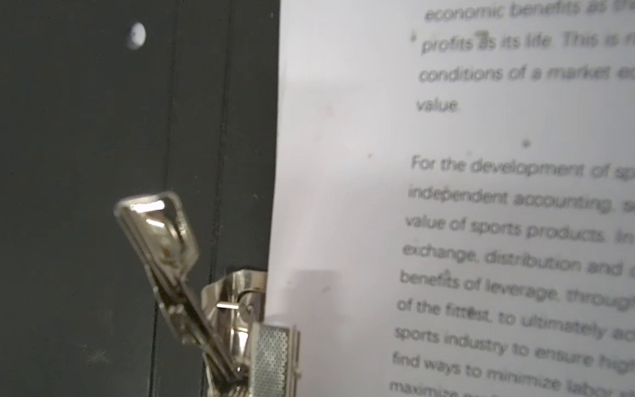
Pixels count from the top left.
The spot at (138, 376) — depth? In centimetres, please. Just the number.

11.1

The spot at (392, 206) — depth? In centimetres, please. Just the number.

9.8

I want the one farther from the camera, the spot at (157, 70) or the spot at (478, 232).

spot at (157, 70)

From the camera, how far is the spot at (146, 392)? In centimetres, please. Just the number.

11.1

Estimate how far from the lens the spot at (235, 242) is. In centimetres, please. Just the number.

11.0

